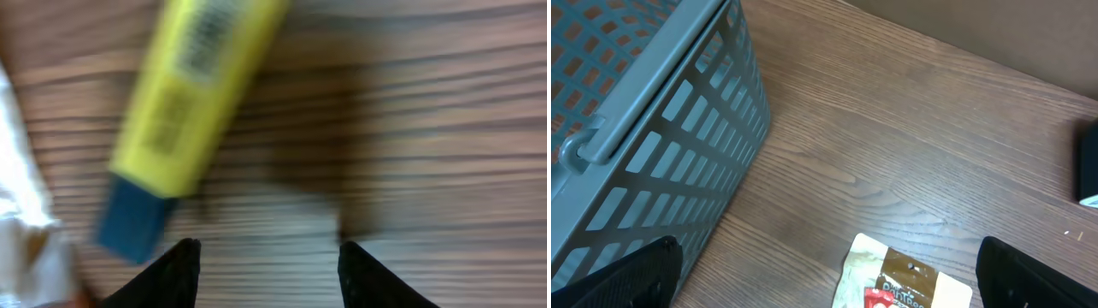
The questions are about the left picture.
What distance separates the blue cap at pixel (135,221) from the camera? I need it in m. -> About 0.094m from the camera.
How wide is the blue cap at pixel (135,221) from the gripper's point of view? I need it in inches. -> 0.8in, roughly.
